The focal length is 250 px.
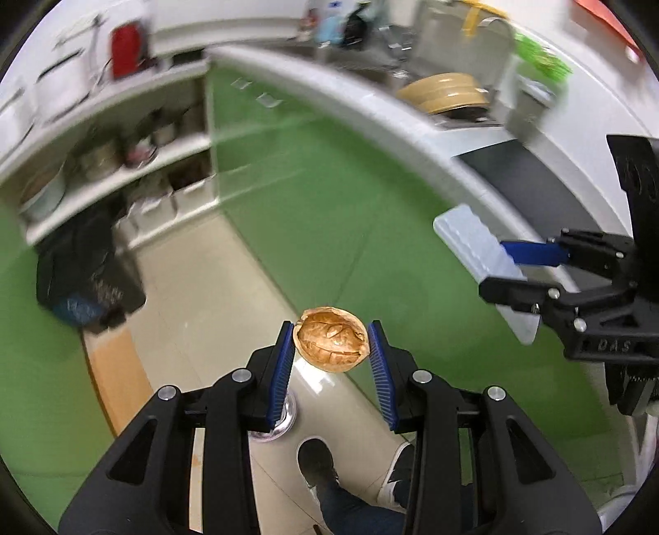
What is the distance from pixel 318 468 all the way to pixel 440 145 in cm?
88.9

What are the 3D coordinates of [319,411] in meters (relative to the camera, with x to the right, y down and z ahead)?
(-0.033, 0.513, 0.794)

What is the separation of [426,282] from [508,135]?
45.4 cm

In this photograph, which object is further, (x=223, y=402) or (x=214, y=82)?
(x=214, y=82)

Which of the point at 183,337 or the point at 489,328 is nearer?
the point at 489,328

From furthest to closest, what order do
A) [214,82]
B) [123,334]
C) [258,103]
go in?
[123,334] → [214,82] → [258,103]

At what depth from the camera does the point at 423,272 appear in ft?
1.144

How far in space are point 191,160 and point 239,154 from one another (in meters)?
0.561

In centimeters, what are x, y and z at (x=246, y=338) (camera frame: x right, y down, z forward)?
(-30.7, 27.1, 89.4)

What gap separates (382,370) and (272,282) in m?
0.991

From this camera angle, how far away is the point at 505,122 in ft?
1.594

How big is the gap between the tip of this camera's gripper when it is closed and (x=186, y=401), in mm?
81

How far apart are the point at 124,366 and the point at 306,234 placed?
903 millimetres

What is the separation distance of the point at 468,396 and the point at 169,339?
1.036m

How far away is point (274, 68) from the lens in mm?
359

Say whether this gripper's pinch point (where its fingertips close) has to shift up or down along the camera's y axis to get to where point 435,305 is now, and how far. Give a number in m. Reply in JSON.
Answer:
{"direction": "down", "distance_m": 0.026}

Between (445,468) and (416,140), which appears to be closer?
(445,468)

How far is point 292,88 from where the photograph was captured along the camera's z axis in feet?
1.143

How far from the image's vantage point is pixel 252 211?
0.833 m

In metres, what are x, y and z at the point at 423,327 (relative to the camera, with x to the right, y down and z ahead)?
(0.163, 0.106, 0.407)

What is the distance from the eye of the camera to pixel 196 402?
6.5 centimetres

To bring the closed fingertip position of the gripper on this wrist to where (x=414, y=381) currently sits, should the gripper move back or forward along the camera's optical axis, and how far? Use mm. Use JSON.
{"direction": "back", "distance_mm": 60}

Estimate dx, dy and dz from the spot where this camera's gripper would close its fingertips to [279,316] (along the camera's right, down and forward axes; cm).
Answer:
(-19.1, 16.2, 83.8)

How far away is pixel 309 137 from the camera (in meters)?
0.399

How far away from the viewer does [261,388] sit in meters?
0.072

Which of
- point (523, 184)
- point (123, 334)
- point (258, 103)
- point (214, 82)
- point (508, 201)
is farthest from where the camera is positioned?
point (123, 334)

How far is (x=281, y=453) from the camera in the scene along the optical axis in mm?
683
